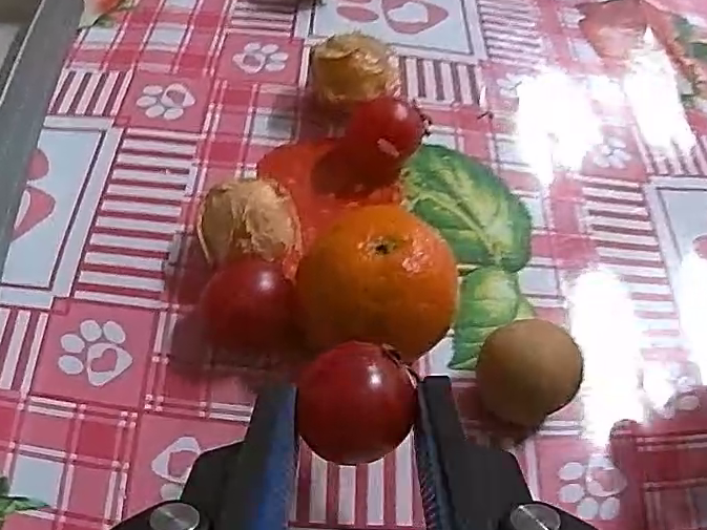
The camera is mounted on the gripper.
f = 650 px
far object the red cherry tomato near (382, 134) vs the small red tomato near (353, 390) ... the red cherry tomato
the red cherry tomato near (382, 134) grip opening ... 21 mm
